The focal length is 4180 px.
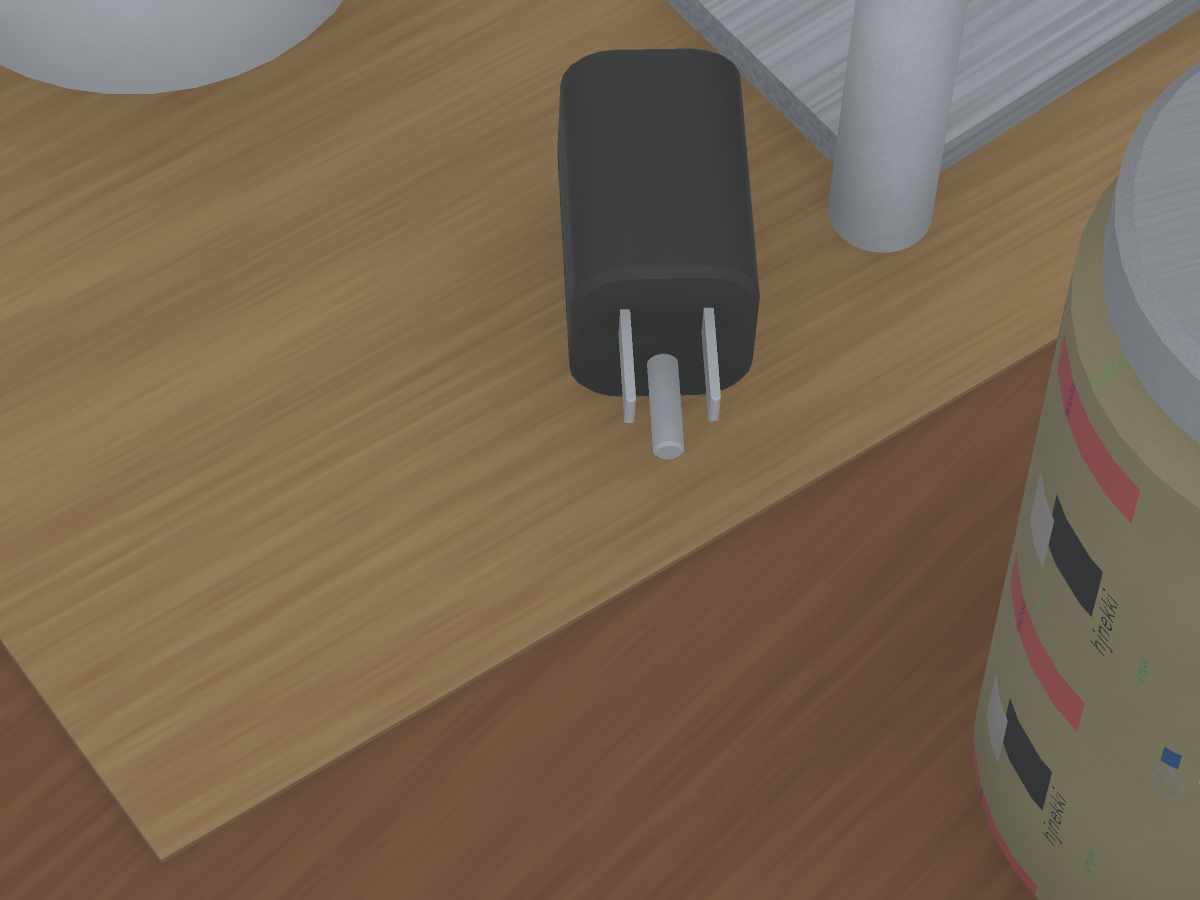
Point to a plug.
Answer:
[657,230]

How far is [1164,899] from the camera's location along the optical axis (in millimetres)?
579

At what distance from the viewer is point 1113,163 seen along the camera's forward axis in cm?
68.4

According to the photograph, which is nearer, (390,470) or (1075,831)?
(1075,831)

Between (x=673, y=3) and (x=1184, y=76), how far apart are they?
0.190 meters

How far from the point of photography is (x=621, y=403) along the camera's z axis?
0.654 m

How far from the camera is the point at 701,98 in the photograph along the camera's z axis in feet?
2.120

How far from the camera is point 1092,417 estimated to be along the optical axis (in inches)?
20.43

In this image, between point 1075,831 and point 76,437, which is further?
point 76,437

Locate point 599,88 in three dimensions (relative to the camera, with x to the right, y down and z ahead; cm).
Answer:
(0.0, -5.6, 64.7)

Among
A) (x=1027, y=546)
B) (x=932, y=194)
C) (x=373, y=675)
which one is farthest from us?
(x=932, y=194)

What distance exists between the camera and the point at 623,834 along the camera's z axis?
61.3 cm

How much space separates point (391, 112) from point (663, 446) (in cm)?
8.6

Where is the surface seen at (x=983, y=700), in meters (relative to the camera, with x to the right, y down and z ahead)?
(0.055, 0.036, 0.605)

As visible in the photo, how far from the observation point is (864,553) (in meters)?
0.642

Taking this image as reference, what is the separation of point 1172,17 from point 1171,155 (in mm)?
192

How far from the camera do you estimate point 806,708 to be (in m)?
0.626

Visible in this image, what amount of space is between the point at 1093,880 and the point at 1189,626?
71 millimetres
